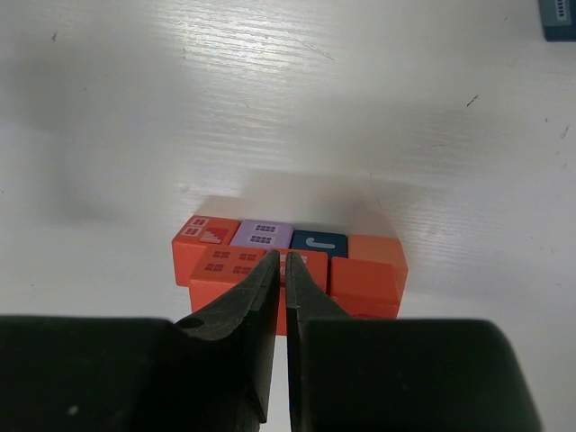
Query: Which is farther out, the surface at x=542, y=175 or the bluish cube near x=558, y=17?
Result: surface at x=542, y=175
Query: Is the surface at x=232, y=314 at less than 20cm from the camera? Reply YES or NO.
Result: YES
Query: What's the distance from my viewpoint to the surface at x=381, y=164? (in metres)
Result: 0.181
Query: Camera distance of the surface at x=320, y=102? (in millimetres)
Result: 171
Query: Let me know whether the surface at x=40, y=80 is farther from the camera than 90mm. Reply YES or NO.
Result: YES
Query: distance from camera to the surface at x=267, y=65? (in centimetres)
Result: 16.6
